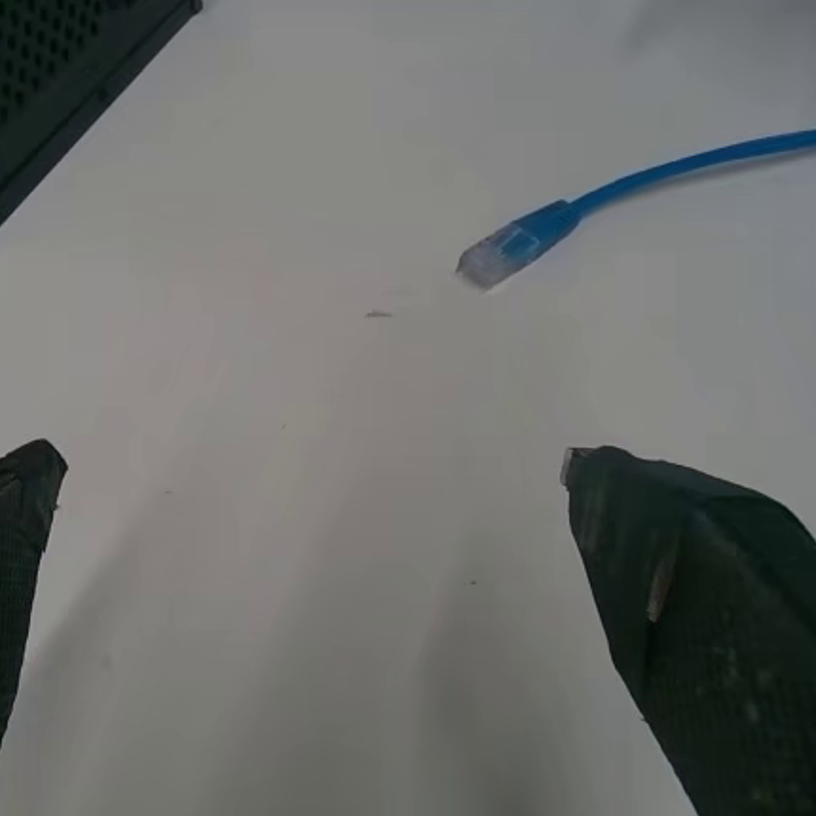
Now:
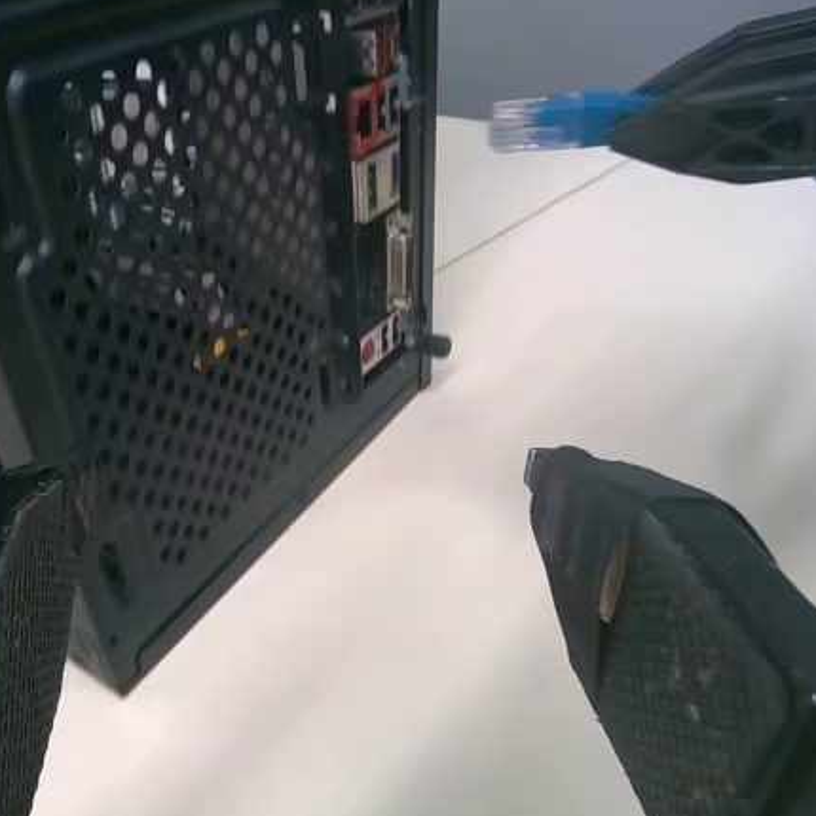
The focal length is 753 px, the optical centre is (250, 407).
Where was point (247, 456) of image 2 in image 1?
[46, 28]
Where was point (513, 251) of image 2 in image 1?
out of view
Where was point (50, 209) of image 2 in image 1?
out of view
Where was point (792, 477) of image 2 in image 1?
[498, 27]
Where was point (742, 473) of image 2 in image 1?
[462, 30]
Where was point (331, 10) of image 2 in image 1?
out of view
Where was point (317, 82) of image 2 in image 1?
out of view
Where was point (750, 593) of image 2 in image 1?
on the gripper
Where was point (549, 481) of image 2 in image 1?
on the gripper
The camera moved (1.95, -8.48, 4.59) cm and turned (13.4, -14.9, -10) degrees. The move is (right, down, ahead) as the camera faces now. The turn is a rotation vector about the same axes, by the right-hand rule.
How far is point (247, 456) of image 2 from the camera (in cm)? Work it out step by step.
Same point in image 1: (46, 28)
Lens distortion: small
Corrected for the turn = (46, 28) rotated by (-13.4, 14.9, 10) degrees = (301, 225)
Shift in y = 225 - 456 = -231 px
Pixels from centre = 225 - 407 = -182 px
Depth = (focal length × move down - pixels from centre × move ahead) / shift = (753 × (-8.48) - (-182) × 4.59) / (-231) = (-6385.44 - (-835.38)) / (-231) = -5550.06 / (-231) = 24.0 cm
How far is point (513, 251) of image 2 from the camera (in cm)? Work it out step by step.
Same point in image 1: out of view, so can't triangulate
Estimated depth ≈ 41.4 cm
